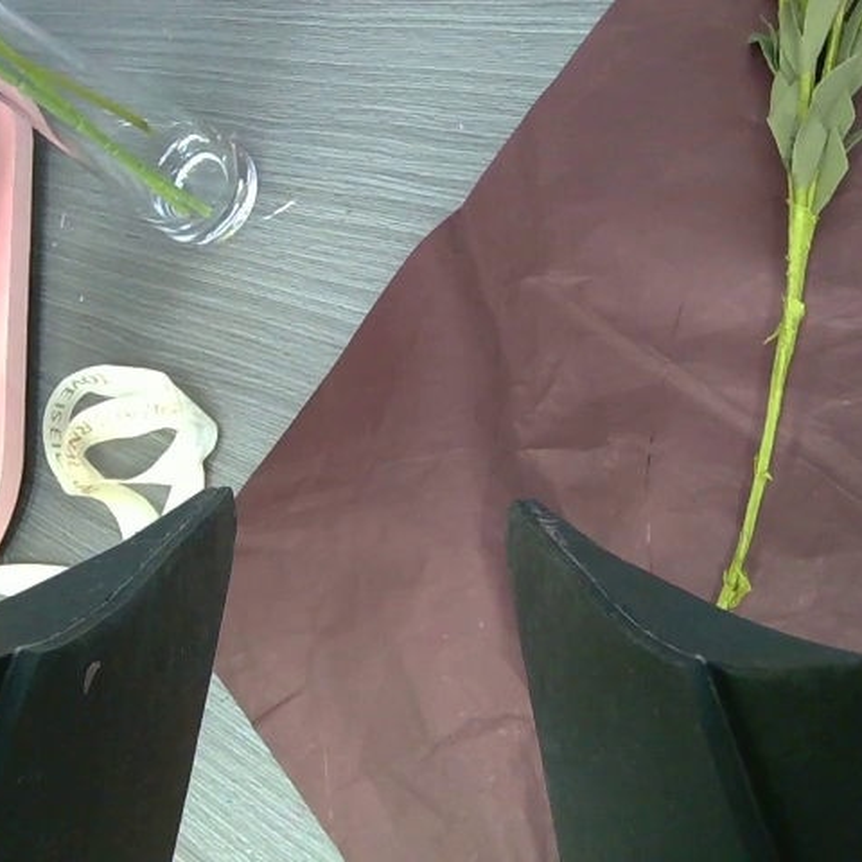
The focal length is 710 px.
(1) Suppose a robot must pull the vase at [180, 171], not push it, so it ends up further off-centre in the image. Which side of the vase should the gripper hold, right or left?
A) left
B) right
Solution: A
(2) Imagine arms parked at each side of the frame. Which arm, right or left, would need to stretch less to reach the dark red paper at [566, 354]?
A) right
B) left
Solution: A
